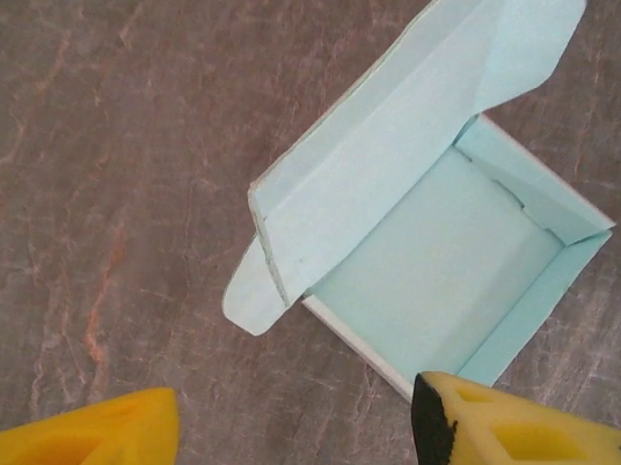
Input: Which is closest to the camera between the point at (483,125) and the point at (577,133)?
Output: point at (483,125)
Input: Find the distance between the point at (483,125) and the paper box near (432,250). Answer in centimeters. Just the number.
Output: 8.2
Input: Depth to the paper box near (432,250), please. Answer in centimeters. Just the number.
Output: 29.8
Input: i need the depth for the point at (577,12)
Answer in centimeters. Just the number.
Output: 19.4
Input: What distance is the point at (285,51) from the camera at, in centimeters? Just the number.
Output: 32.2
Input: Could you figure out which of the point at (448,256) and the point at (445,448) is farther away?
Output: point at (448,256)
